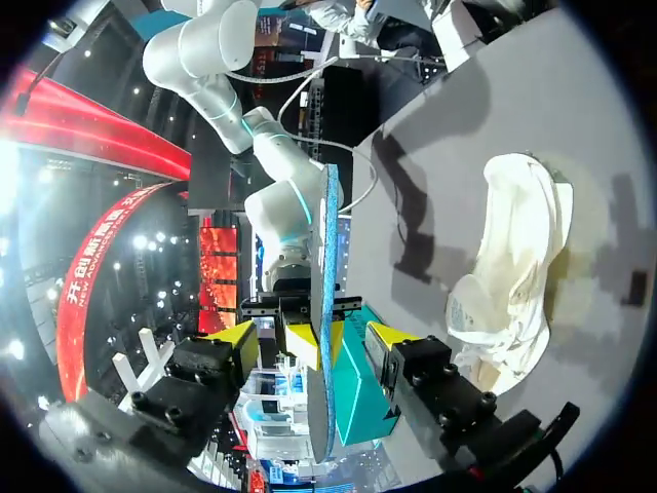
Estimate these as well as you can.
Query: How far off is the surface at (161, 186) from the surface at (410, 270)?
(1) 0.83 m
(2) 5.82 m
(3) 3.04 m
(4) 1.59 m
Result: 2
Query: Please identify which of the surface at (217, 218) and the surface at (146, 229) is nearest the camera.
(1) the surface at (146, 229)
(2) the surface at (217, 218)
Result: 1
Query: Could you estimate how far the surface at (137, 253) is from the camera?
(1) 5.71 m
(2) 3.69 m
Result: 2
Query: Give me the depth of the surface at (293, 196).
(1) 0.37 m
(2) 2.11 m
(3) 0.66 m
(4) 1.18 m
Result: 1
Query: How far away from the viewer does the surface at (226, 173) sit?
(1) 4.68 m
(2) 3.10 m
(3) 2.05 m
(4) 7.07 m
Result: 3
